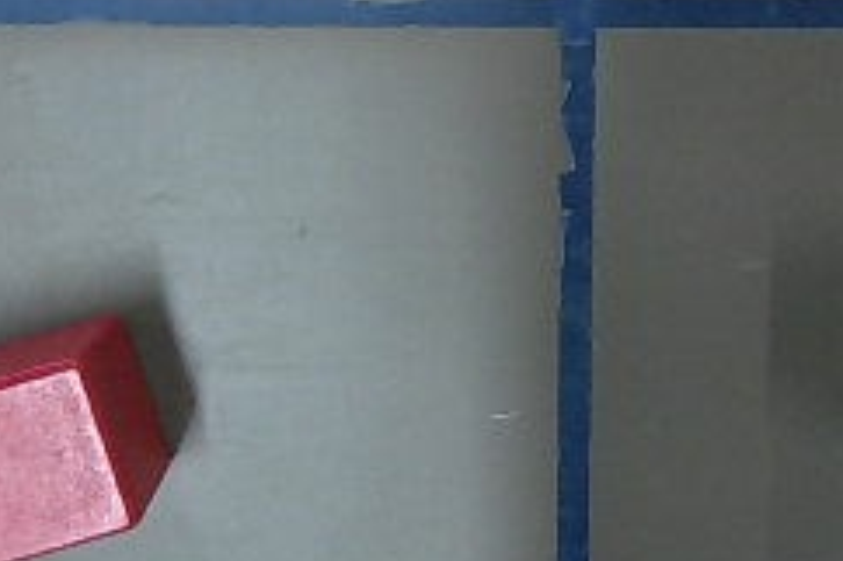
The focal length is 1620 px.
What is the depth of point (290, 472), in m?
0.476
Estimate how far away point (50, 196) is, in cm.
46.2
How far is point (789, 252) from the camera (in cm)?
46.8
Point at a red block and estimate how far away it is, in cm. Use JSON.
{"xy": [43, 440], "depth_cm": 41.6}
